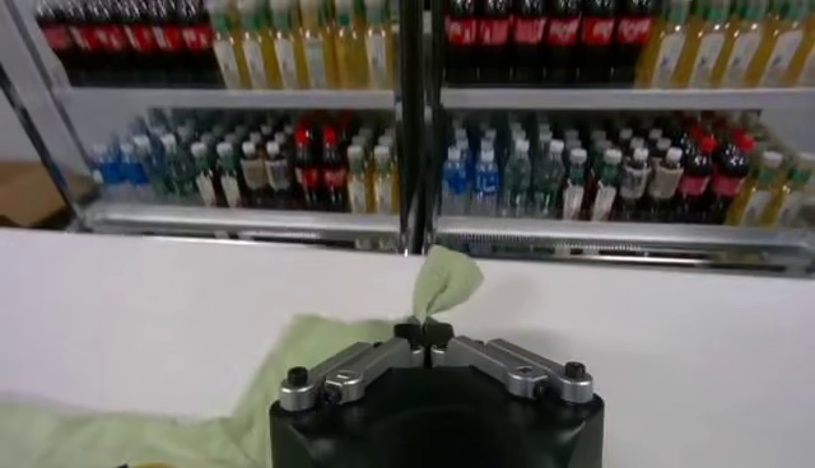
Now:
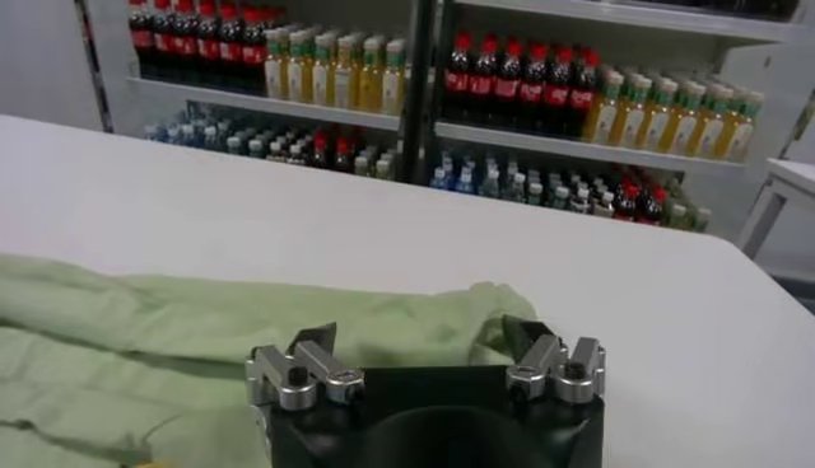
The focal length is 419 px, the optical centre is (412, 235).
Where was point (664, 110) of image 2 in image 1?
[753, 27]
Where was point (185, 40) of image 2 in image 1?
[109, 30]
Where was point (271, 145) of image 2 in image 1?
[244, 147]
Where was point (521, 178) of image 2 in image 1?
[558, 146]
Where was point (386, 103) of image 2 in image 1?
[374, 75]
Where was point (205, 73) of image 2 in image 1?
[146, 70]
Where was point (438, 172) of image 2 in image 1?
[452, 153]
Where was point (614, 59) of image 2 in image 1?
out of view
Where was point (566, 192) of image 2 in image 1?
[618, 156]
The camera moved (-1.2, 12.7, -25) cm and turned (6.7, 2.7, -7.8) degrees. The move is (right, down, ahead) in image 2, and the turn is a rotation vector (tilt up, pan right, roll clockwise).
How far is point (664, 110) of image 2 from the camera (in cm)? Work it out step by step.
In image 1: (753, 27)
Lens distortion: small
Without the rotation = (753, 27) rotated by (-6.7, -2.7, 7.8) degrees = (728, 133)
Shift in x = 728 - 664 = 64 px
Pixels from centre = 728 - 412 = 316 px
Depth = (focal length * move right - pixels from centre * move ahead) / shift = (419 * (-1.2) - 316 * (-25)) / 64 = (-502.8 - (-7900)) / 64 = 7397.2 / 64 = 115.6 cm
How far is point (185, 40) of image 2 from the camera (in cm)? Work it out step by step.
In image 1: (109, 30)
Lens distortion: small
Without the rotation = (109, 30) rotated by (-6.7, -2.7, 7.8) degrees = (123, 43)
Shift in x = 123 - 185 = -62 px
Pixels from centre = 123 - 412 = -289 px
Depth = (focal length * move right - pixels from centre * move ahead) / shift = (419 * (-1.2) - (-289) * (-25)) / (-62) = (-502.8 - 7225) / (-62) = -7727.8 / (-62) = 124.6 cm
